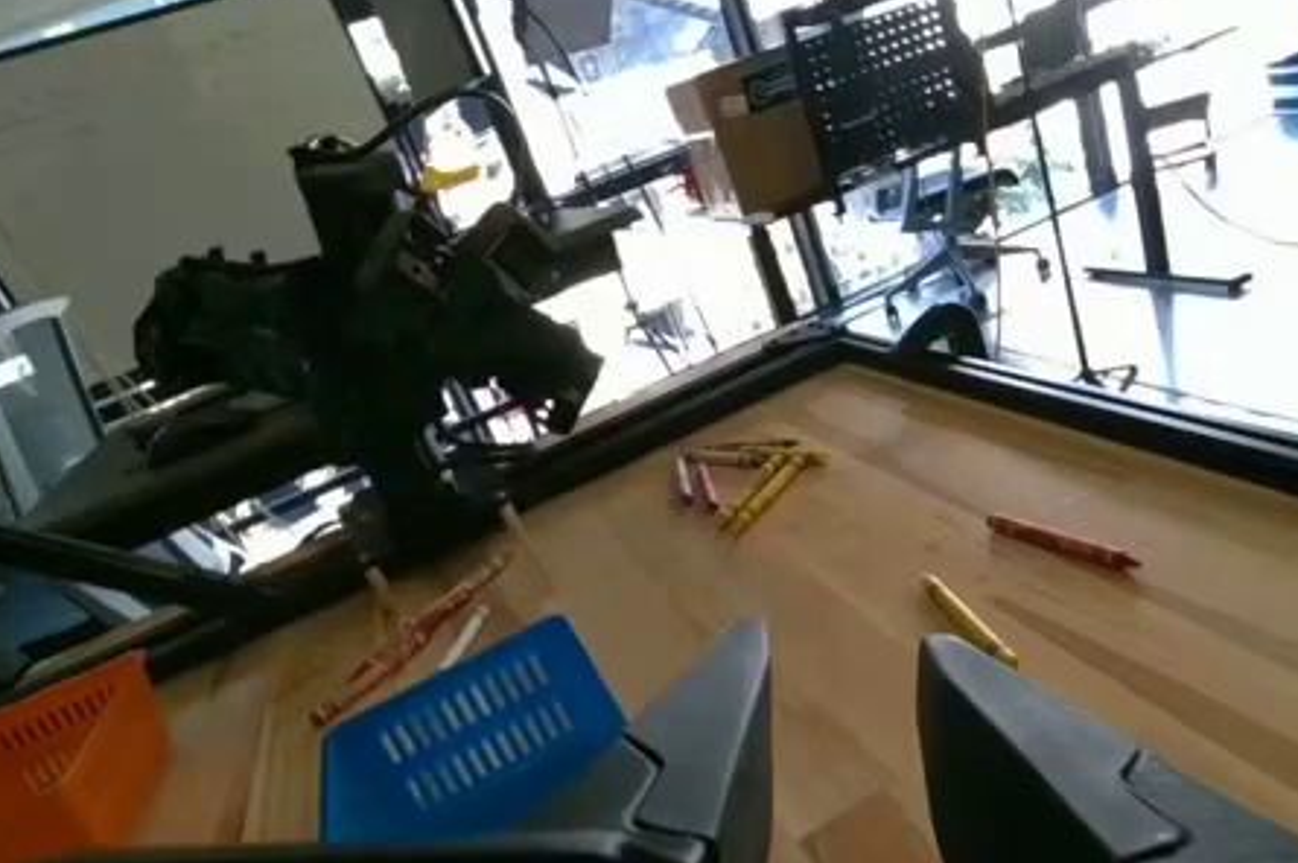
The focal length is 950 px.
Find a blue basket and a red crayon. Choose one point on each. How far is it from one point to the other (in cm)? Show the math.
Blue basket: pixel (447, 762), depth: about 42.1 cm
Red crayon: pixel (1036, 535), depth: about 47.0 cm
Gap in the image plane: about 29.3 cm
Depth gap = 47.0 - 42.1 = 4.9 cm
Total distance = sqrt(gap in the image plane^2 + depth gap^2) = sqrt(29.3^2 + 4.9^2) = 29.7 cm
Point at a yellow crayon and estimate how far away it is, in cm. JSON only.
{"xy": [940, 590], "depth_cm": 45.1}
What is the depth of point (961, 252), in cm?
389.5
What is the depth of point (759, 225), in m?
2.53
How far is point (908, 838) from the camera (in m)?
0.33
